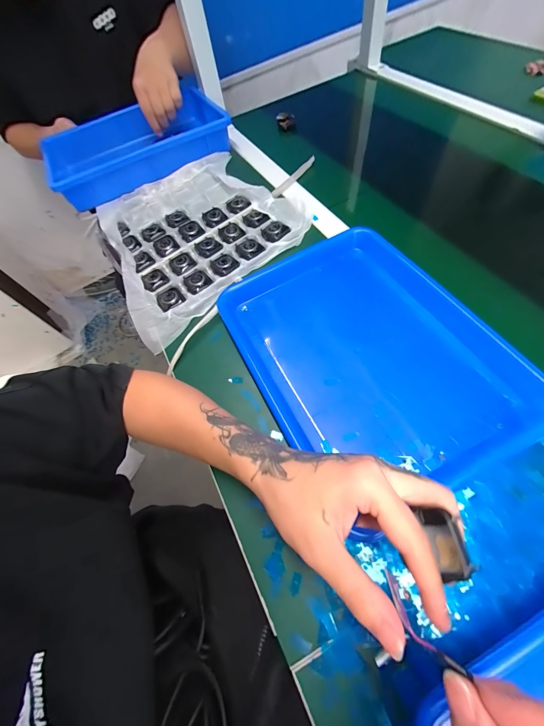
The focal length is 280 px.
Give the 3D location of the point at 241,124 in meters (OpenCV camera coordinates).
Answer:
(-0.075, -0.584, 0.691)

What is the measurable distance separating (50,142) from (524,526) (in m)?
1.09

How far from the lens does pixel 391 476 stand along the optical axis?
18.4 cm

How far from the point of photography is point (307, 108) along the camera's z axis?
0.75 m

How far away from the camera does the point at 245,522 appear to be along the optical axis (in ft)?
0.92

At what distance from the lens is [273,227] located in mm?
455

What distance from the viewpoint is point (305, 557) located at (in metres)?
0.17

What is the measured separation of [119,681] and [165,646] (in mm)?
45

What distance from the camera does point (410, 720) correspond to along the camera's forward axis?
202 millimetres

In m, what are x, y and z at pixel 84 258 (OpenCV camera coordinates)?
(-0.933, -0.520, 1.399)

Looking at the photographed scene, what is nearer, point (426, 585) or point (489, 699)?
point (489, 699)

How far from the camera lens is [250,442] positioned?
0.23m

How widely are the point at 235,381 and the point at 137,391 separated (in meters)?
0.11

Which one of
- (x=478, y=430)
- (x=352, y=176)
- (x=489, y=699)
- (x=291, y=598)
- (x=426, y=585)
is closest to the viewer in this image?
(x=489, y=699)

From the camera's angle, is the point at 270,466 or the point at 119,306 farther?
the point at 119,306

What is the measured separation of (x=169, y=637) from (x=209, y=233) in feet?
1.75

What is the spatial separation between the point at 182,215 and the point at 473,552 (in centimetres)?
61.5

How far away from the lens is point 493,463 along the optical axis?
26.2 cm

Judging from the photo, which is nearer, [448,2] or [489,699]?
[489,699]

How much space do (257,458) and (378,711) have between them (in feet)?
0.67

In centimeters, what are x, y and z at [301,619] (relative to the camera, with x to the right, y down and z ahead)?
(2.5, 21.9, 24.1)

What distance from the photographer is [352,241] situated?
0.41 m

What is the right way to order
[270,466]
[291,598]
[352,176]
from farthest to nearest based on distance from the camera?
1. [352,176]
2. [291,598]
3. [270,466]
